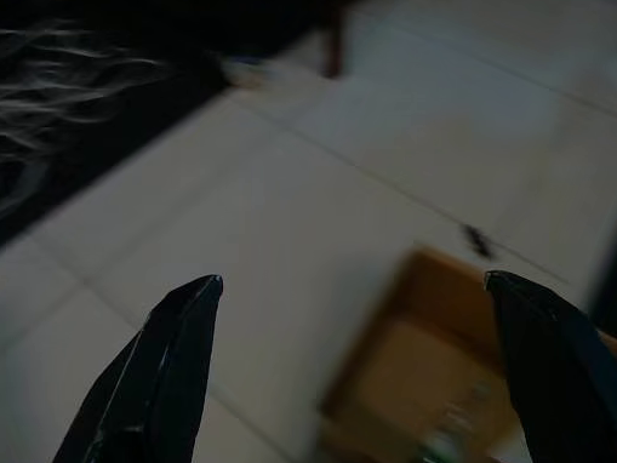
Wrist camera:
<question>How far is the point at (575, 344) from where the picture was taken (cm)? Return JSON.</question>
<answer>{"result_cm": 8.0}</answer>
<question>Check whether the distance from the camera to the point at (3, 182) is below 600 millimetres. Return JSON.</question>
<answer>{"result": false}</answer>
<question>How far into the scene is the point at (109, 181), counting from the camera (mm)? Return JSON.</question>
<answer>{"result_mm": 1034}</answer>
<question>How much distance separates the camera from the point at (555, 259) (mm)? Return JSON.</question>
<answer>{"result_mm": 911}</answer>
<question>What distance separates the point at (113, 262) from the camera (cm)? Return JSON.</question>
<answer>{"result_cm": 92.8}</answer>
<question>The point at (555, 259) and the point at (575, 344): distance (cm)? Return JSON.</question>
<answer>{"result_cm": 93.0}</answer>
